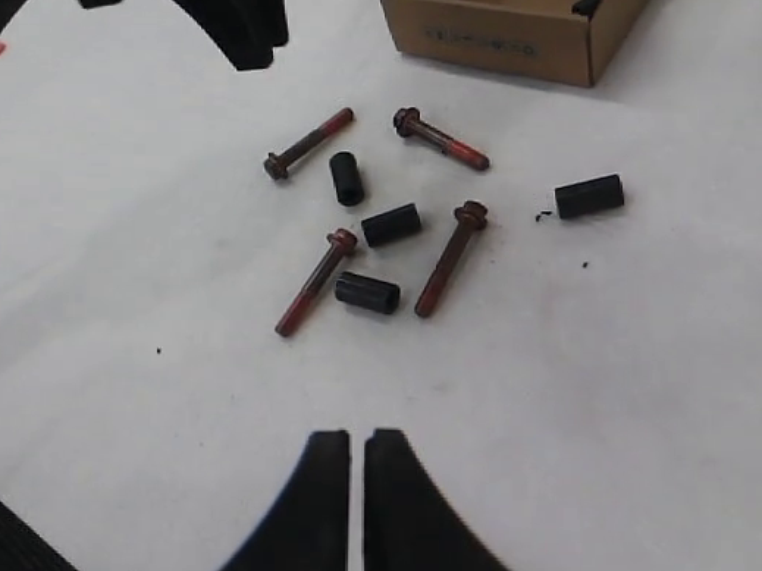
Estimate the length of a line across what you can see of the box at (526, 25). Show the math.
True size ≈ 16.1 cm
Edges: (389, 25), (632, 25)
Size in the image = 632 - 389 = 243 px
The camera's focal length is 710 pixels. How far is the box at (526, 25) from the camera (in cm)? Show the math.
Distance from the camera = focal length × true size / size in the image = 710 × 16.1 / 243 = 47.0 cm
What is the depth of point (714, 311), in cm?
34.9
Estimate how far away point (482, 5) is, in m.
0.45
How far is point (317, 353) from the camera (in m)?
0.41
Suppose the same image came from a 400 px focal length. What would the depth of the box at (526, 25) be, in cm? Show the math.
Distance from the camera = focal length × true size / size in the image = 400 × 16.1 / 243 = 26.5 cm
